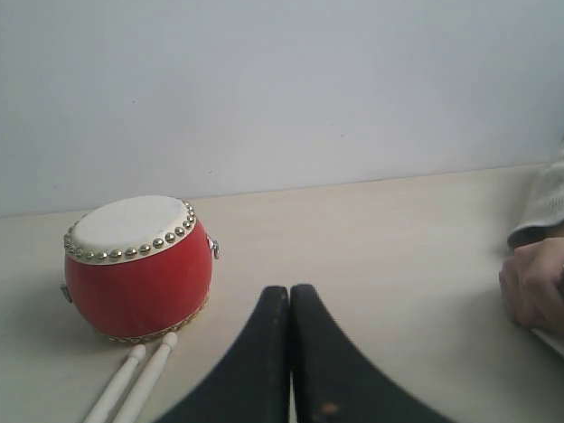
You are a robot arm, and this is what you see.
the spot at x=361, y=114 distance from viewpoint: 624mm
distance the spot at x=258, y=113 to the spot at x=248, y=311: 283mm
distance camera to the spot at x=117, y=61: 559mm
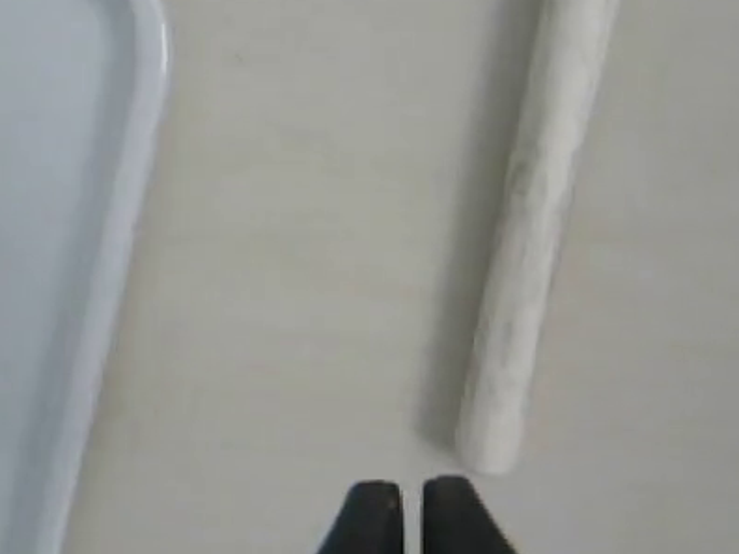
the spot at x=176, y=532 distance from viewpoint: 240mm
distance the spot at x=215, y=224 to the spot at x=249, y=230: 8mm
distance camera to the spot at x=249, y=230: 218mm
